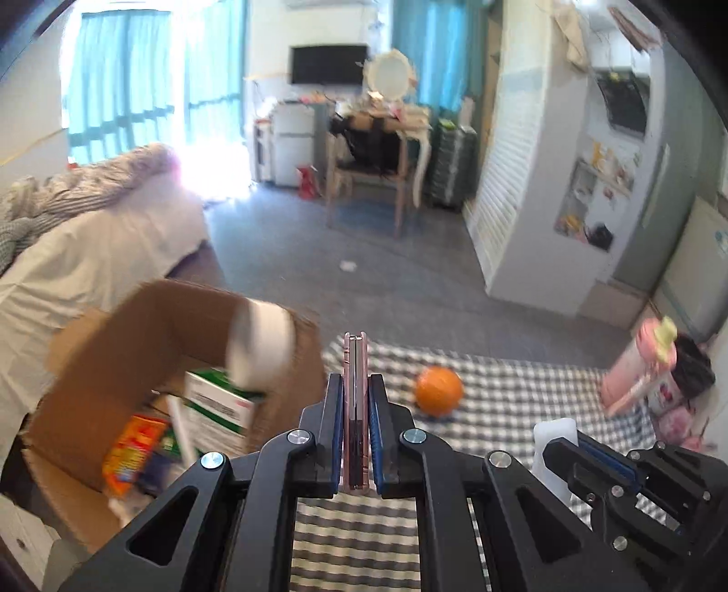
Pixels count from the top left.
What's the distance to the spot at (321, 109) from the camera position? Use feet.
~6.4 feet.
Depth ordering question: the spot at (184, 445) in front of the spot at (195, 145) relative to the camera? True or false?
True.
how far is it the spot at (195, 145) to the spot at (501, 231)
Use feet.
~11.2 feet.
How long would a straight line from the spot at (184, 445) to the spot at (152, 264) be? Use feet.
~4.1 feet.
